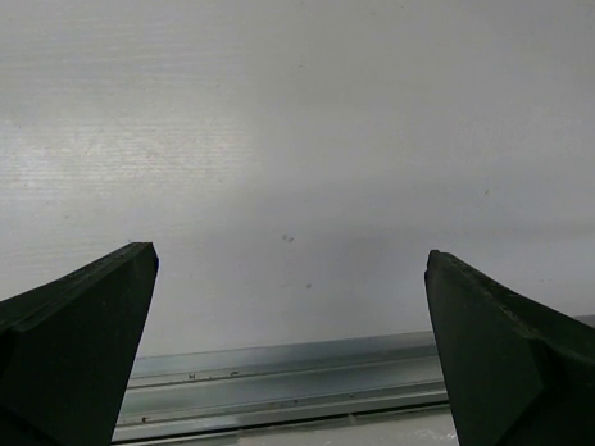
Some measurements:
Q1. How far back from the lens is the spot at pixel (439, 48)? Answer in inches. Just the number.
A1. 15.3

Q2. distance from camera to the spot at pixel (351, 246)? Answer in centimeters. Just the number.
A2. 39.3

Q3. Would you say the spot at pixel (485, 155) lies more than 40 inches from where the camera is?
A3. No.

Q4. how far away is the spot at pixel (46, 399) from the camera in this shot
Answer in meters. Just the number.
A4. 0.093

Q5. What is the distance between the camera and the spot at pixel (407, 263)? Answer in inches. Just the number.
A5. 15.7

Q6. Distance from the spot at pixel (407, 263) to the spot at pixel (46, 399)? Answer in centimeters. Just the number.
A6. 33.4

